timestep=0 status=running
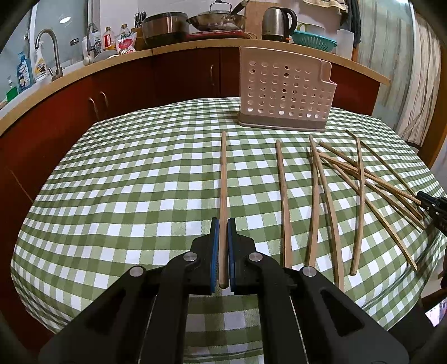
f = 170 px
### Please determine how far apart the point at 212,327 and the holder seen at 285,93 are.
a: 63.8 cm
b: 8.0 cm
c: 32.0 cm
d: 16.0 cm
c

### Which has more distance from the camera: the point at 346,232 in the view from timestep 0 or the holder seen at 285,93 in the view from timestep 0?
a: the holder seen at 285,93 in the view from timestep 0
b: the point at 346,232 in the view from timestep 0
a

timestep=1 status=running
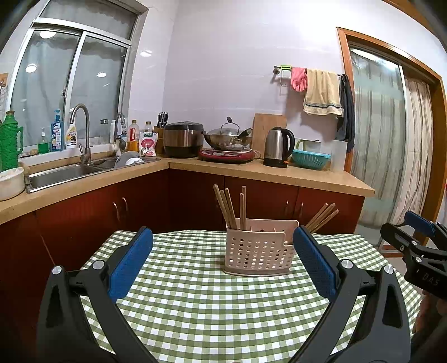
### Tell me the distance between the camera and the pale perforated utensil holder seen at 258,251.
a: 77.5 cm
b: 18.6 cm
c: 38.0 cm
c

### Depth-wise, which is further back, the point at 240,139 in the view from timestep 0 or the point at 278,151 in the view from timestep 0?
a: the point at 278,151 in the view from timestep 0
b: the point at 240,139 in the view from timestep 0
b

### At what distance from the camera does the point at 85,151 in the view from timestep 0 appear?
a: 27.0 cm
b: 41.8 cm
a

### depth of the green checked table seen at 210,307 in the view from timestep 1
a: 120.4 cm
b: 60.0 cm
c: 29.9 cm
c

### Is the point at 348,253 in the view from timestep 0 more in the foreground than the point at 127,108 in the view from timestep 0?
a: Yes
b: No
a

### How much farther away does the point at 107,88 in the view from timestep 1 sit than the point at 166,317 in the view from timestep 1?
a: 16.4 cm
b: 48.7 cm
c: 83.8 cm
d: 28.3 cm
c

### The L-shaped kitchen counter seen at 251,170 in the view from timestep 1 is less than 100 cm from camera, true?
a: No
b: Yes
b

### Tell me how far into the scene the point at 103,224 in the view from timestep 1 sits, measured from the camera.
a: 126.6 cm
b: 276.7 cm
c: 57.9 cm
c

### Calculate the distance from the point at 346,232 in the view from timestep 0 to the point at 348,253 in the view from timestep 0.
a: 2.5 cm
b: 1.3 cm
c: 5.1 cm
a

